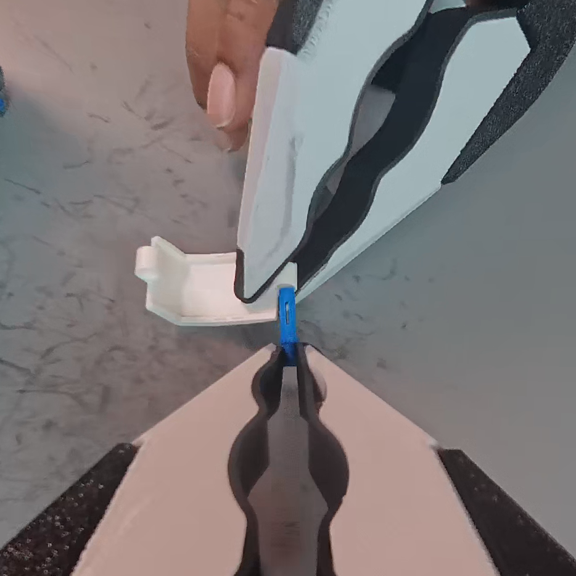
Does the surface at 412,255 fall at a range of less than 5.8 in from the camera? Write 1 for yes and 0 for no.
0
I need to know which is nearer the camera, the surface at 167,253 or the surface at 115,451.
The surface at 115,451
How much distance separates the camera from the surface at 317,163?
5.5 in
Find the difference in distance from the camera, the surface at 261,366 versus the surface at 369,563.
2.2 in
I'd like to know the distance between the surface at 167,253 and the surface at 422,298.
3.5 in
